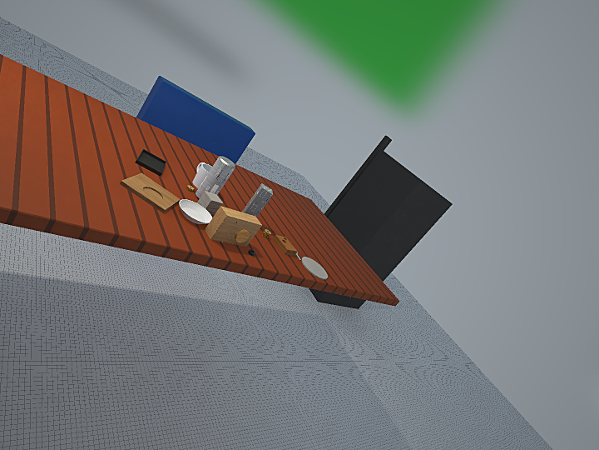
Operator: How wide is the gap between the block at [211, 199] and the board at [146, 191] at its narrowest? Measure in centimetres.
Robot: 6.7
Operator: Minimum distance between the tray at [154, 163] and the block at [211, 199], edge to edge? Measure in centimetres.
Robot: 12.0
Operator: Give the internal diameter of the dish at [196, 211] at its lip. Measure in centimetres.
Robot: 8.9
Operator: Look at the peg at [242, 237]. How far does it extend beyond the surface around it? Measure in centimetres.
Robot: 0.7
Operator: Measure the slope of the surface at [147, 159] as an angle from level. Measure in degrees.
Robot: 1
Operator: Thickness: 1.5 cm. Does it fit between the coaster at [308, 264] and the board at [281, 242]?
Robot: yes
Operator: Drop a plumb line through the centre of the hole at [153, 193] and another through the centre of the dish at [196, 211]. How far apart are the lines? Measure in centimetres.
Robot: 10.9
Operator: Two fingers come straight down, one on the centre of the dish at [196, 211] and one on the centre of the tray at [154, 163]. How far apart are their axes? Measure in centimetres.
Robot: 23.0
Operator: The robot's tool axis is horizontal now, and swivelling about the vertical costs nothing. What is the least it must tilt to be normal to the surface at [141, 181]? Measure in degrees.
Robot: 90
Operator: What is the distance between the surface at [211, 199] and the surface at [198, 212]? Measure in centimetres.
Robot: 5.0
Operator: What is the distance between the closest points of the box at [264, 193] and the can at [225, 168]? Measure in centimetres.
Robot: 10.1
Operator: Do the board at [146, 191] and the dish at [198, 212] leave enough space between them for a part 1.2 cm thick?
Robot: no
